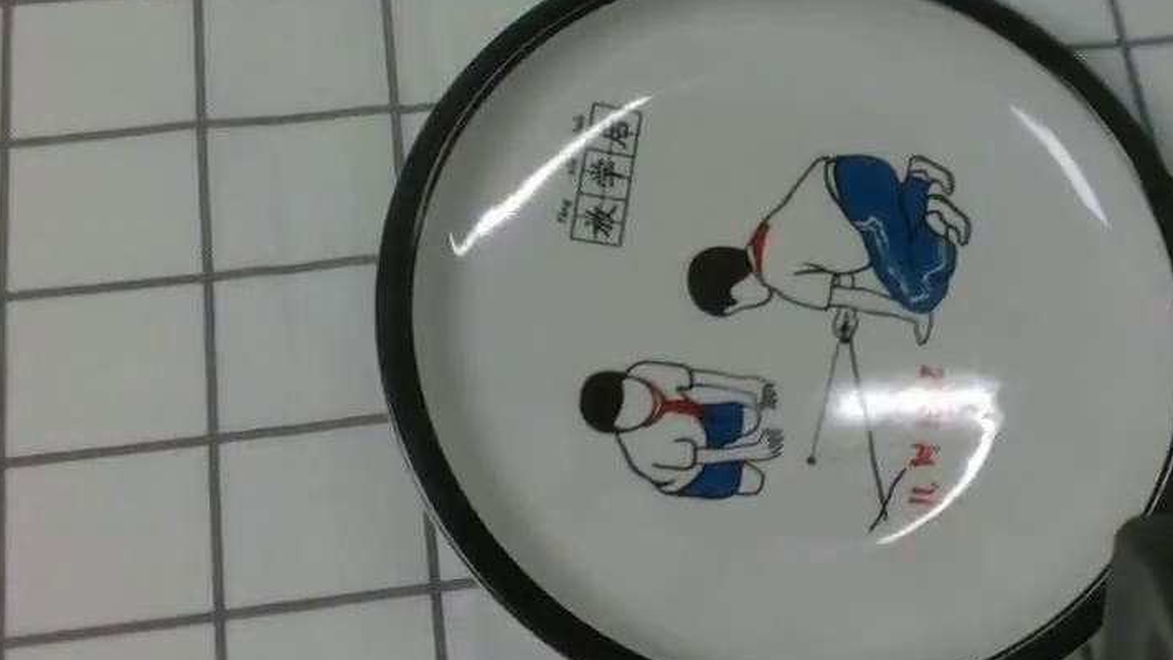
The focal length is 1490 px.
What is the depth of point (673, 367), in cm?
34.6
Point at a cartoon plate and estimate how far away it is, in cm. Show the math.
Location: (518, 431)
Edges: (559, 652), (1021, 16)
Size in the image = √((1021 − 559)² + (652 − 16)²) = 786 px
True size ≈ 18.6 cm
Distance from the camera = focal length × true size ÷ size in the image = 1490 × 18.6 ÷ 786 = 35.3 cm
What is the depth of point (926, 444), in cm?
34.2
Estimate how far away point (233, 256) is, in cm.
35.6
